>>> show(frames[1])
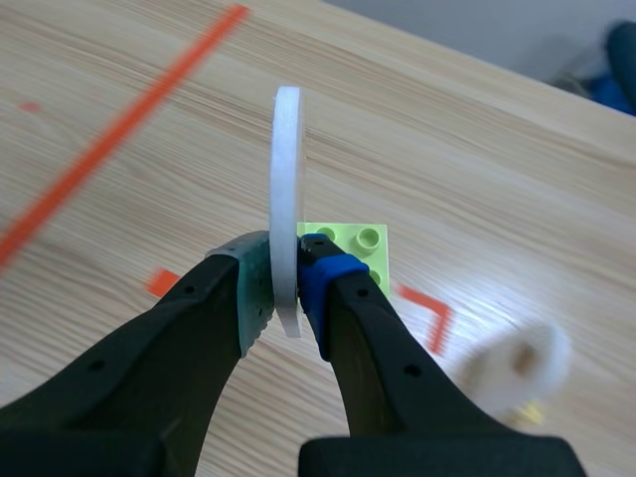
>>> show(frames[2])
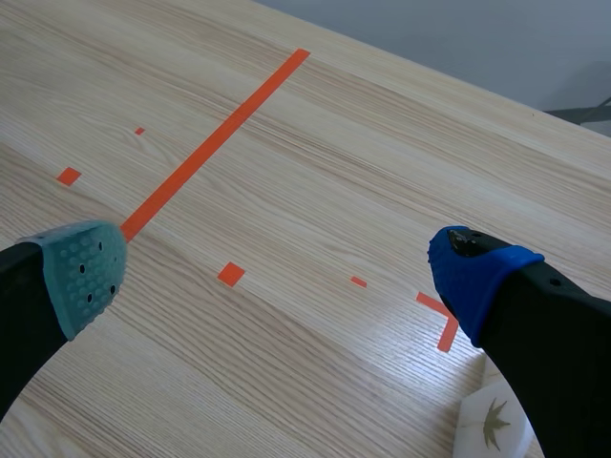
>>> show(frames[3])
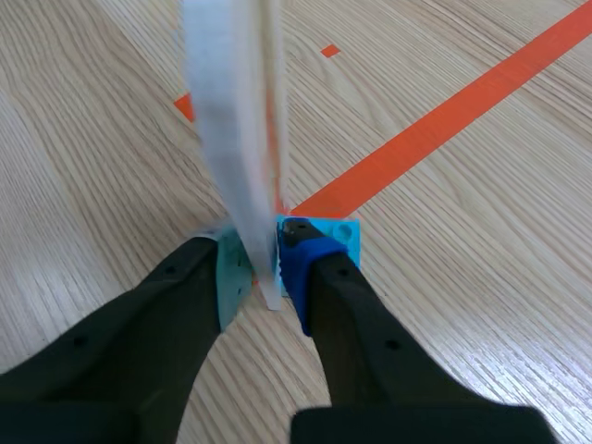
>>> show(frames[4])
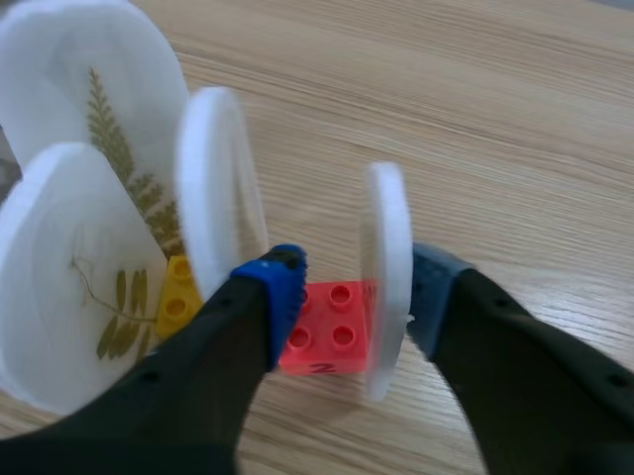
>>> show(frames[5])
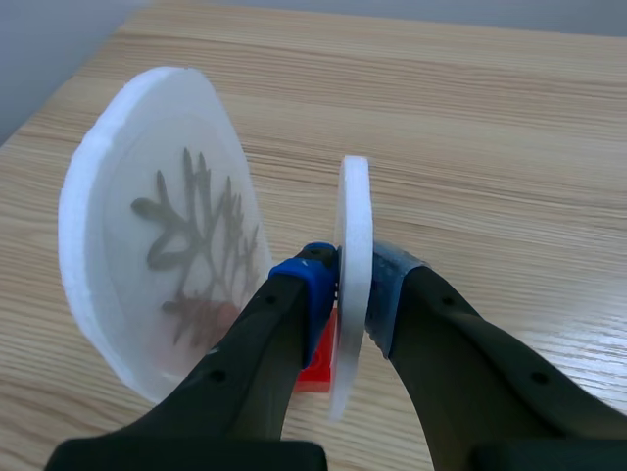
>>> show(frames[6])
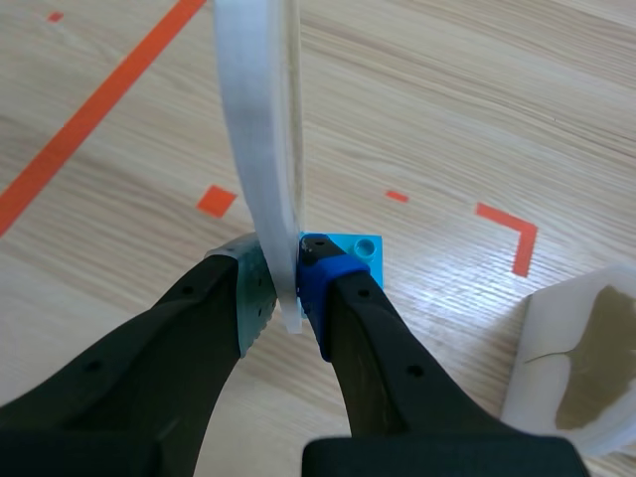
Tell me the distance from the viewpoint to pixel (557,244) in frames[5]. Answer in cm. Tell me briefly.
Around 22.4 cm.
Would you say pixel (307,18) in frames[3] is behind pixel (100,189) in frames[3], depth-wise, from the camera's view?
yes
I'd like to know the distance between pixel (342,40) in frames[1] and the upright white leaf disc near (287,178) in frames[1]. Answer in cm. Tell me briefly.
Roughly 38.6 cm.
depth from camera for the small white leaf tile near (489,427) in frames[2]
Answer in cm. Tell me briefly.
24.9 cm, roughly.
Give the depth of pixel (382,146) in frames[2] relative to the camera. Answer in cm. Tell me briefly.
Roughly 43.7 cm from the viewpoint.
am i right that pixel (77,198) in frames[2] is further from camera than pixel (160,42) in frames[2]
no
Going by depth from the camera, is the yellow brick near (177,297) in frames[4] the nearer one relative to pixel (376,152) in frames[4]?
yes
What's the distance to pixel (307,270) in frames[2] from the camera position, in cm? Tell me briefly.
That's 35.5 cm.
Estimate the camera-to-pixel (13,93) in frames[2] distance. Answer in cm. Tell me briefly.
Close to 45.2 cm.
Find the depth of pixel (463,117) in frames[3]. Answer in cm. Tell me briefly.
Roughly 20.2 cm.
